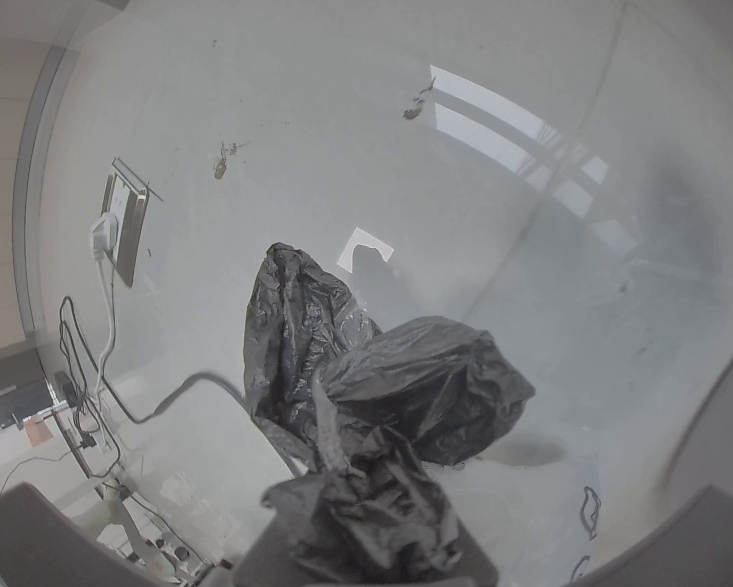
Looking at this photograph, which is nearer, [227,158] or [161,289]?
[227,158]

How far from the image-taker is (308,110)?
127mm

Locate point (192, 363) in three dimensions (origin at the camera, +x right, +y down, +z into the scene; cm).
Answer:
(-17.1, 6.9, 20.7)

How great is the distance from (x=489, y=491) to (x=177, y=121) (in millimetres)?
400

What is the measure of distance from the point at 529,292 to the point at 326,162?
0.131 meters

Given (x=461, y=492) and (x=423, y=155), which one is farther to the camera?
(x=461, y=492)

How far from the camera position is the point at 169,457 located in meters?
0.301

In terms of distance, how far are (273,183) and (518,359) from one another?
17.8cm

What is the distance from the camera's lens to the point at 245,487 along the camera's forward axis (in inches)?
9.24

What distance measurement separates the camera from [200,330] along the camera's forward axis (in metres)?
0.192

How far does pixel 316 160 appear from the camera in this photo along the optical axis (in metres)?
0.132

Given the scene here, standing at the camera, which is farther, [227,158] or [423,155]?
[227,158]

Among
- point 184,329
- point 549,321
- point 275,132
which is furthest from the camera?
point 184,329

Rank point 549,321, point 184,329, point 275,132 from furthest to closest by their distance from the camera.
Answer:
point 184,329 > point 275,132 > point 549,321

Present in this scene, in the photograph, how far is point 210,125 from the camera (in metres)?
0.149

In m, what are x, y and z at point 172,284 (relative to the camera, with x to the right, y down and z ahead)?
(-0.180, -0.009, 0.193)

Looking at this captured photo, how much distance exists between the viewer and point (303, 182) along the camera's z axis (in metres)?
0.137

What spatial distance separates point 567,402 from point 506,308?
75mm

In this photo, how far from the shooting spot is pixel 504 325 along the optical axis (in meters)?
0.121

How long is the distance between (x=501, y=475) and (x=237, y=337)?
0.725ft

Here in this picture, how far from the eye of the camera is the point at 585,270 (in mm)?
103

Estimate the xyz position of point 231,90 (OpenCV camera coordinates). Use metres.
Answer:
(-0.100, -0.152, 0.138)

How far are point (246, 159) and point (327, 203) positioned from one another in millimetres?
71
